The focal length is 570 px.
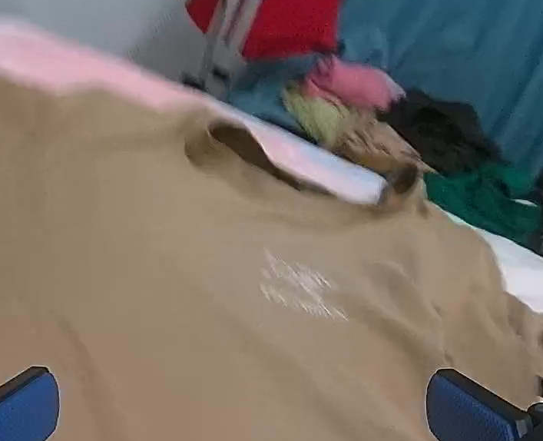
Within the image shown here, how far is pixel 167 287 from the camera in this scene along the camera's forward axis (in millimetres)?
322

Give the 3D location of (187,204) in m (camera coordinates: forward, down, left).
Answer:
(0.411, -0.011, 0.060)

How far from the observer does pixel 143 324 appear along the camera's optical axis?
0.933ft

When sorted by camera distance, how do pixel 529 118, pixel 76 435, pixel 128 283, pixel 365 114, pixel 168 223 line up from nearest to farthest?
pixel 76 435, pixel 128 283, pixel 168 223, pixel 365 114, pixel 529 118

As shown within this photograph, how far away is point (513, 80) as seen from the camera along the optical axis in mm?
1676

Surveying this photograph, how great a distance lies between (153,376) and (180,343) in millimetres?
33

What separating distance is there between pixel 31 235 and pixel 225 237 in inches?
5.67

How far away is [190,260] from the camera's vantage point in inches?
13.98

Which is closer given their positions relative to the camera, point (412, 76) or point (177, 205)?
point (177, 205)

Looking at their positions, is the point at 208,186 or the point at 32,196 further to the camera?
the point at 208,186

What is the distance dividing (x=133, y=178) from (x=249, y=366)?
17.3 centimetres

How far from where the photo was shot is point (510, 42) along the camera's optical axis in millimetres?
1623

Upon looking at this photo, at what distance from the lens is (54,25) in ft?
5.250

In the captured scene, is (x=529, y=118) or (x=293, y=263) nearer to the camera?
(x=293, y=263)

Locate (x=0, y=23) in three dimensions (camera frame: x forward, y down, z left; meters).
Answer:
(0.572, -0.226, 0.304)

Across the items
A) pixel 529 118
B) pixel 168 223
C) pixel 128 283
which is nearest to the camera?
pixel 128 283

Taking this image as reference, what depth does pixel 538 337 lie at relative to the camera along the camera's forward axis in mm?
480

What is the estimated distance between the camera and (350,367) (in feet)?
1.097

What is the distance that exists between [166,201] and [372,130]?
1.019 metres

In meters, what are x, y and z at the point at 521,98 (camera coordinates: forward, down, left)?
(1.675, -0.388, -0.795)

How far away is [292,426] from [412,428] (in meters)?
0.081

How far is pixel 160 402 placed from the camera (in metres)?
0.246

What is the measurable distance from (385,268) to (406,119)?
1050 mm
